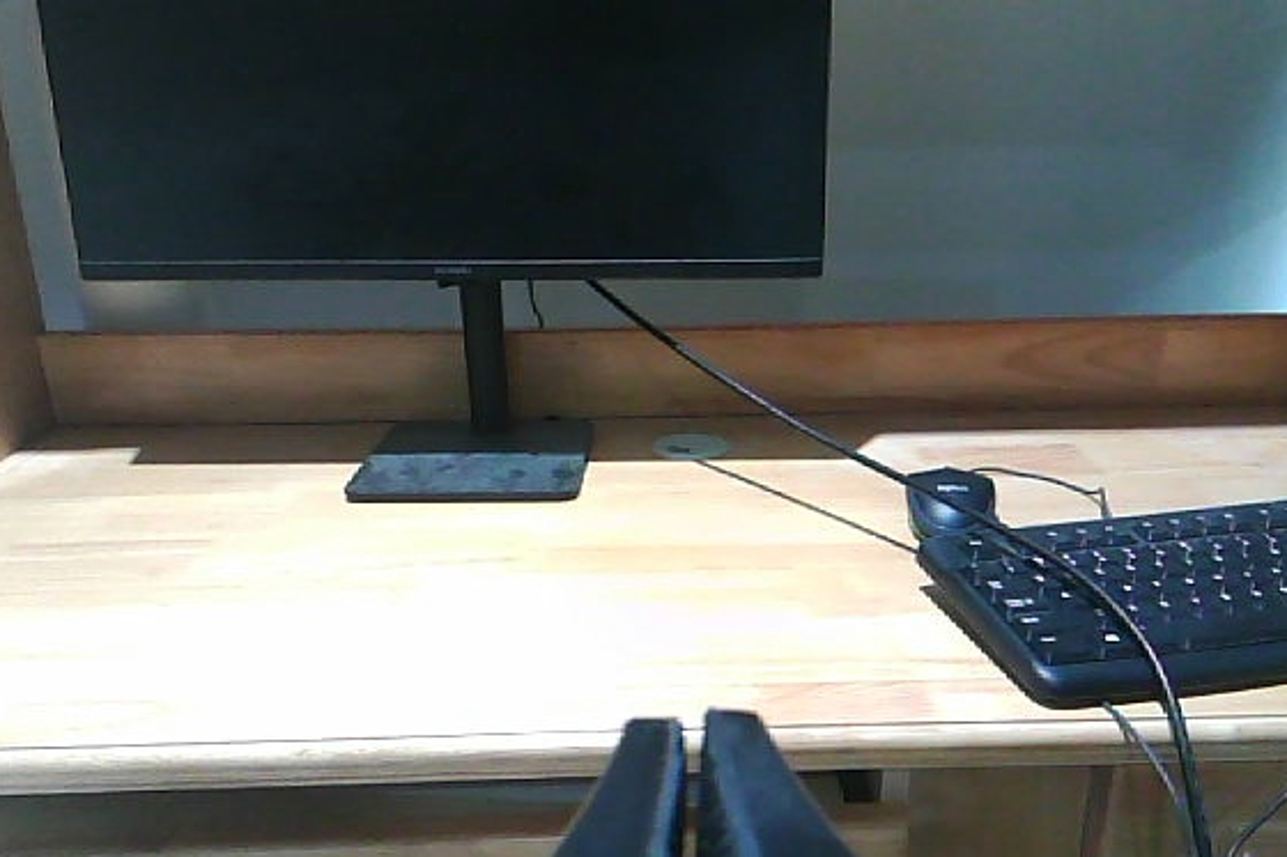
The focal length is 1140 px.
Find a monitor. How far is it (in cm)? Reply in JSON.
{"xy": [433, 139], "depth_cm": 79.9}
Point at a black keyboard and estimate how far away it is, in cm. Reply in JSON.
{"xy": [1196, 587], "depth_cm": 63.3}
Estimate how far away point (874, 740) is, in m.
0.553
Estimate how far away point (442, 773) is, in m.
0.547
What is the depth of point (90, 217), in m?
0.808
